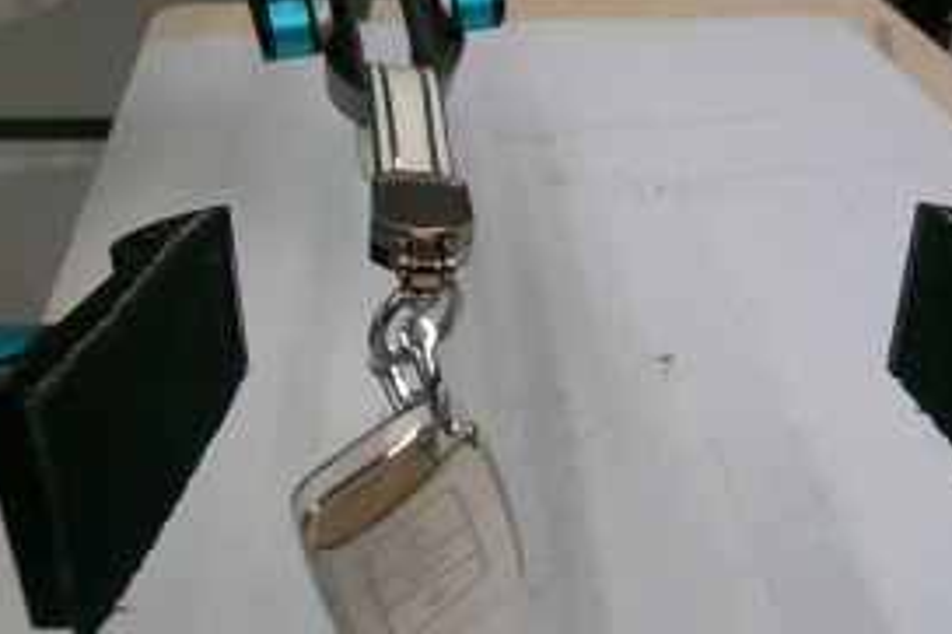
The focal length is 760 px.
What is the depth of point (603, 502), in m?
0.27
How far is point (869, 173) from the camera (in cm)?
42.8
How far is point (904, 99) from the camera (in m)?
0.49
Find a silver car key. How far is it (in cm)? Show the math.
Pixel: (400, 513)
Edges: (308, 560), (503, 495)
Span in pixels = √((503 - 308)² + (560 - 495)²) = 206 px
Physical span ≈ 3.4 cm
Depth = focal length × physical span / span in pixels = 760 × 3.4 / 206 = 12.5 cm
